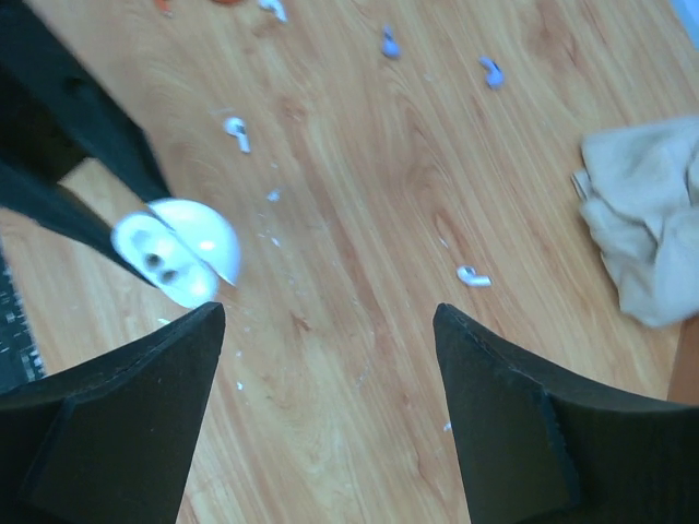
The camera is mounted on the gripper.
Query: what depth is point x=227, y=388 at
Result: 35.2 cm
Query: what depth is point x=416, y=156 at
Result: 40.1 cm
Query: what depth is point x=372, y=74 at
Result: 41.0 cm
